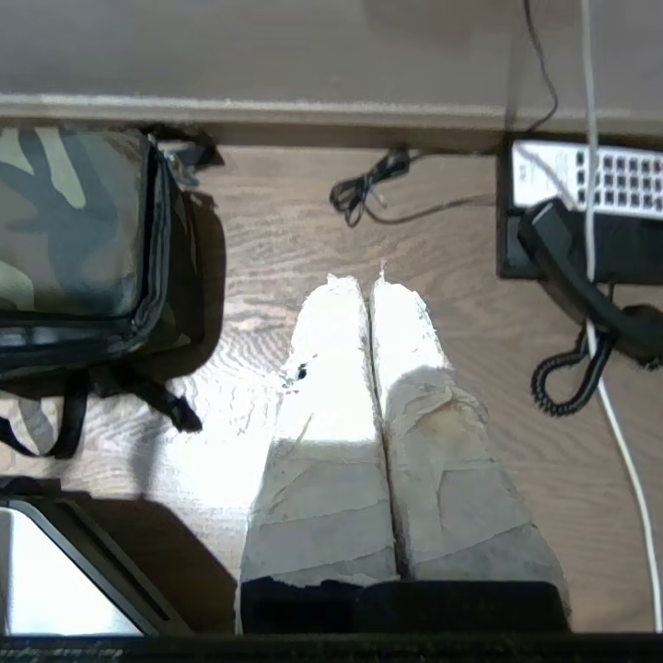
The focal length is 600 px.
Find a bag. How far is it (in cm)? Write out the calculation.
Location: (2, 265)
Endpoints: (3, 129), (3, 441)
Apparent span = 441 - 129 = 312 px
Physical span: about 30.8 cm
Depth = focal length * physical span / apparent span = 600 * 30.8 / 312 = 59.2 cm
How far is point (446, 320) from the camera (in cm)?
70.2
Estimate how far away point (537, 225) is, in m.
0.618
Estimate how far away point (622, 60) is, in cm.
57.4
